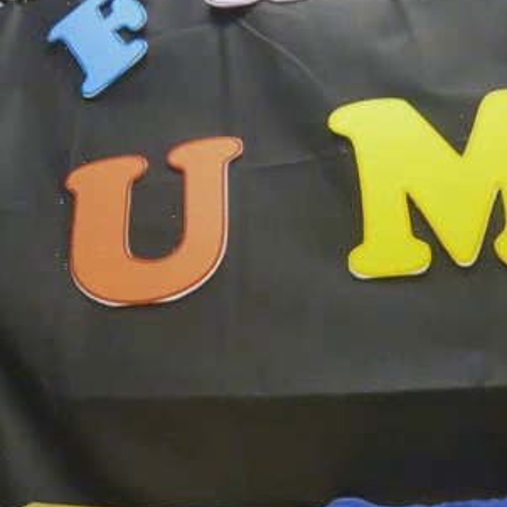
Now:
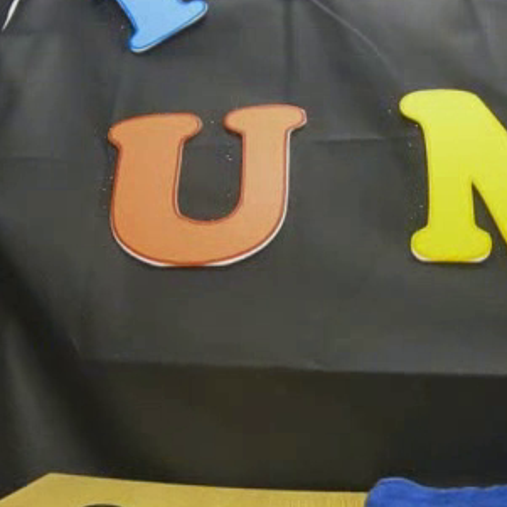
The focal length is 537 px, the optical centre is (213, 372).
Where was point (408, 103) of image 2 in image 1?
[337, 119]
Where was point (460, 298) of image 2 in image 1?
[404, 313]
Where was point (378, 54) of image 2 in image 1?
[306, 72]
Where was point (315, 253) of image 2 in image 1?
[258, 280]
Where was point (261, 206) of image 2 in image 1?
[204, 239]
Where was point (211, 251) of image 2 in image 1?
[161, 288]
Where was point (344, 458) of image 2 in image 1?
[300, 481]
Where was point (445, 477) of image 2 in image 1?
[403, 495]
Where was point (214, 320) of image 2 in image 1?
[167, 353]
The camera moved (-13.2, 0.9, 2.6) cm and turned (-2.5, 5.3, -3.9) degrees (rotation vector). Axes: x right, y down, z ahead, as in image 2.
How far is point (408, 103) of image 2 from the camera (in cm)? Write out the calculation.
Match in image 1: (337, 119)
Lens distortion: too large to triangulate
Depth by eye ~ 63.8 cm
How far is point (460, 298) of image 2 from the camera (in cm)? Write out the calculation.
Match in image 1: (404, 313)
Lens distortion: too large to triangulate
Depth by eye ~ 62.6 cm
